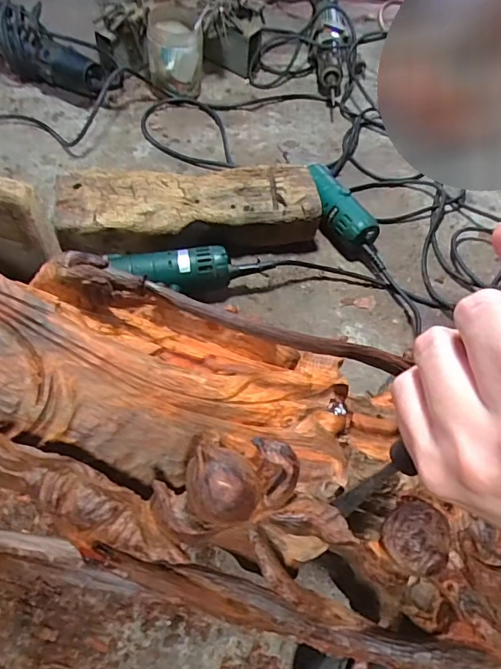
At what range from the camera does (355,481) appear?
0.264m

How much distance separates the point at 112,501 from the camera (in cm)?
19.2

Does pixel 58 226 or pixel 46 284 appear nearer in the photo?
pixel 46 284

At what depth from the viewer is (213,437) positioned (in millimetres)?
232

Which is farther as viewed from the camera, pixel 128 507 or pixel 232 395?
pixel 232 395

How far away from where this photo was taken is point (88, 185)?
574mm

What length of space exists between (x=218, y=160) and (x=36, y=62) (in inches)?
13.52

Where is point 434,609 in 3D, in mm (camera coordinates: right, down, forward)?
(93, 139, 242)

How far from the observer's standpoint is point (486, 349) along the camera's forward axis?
0.500 ft

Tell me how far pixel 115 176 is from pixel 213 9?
0.375m

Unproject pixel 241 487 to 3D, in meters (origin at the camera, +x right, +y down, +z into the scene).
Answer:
(-0.004, 0.063, 0.197)

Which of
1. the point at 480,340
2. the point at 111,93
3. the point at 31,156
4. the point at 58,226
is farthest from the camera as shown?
the point at 111,93

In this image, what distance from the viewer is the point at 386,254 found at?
657 mm

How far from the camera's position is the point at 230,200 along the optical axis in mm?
593

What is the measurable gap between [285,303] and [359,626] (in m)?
0.403

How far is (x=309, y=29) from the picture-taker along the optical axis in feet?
2.864

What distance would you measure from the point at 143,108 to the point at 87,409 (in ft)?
2.382

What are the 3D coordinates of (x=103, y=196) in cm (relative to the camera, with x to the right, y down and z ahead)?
(-17.6, -16.5, 57.1)

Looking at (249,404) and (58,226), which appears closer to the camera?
(249,404)

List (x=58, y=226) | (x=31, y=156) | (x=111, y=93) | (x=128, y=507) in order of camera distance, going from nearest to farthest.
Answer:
(x=128, y=507) → (x=58, y=226) → (x=31, y=156) → (x=111, y=93)

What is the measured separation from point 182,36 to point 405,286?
521 mm

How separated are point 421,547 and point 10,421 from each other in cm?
18.5

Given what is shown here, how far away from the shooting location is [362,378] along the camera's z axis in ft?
1.810
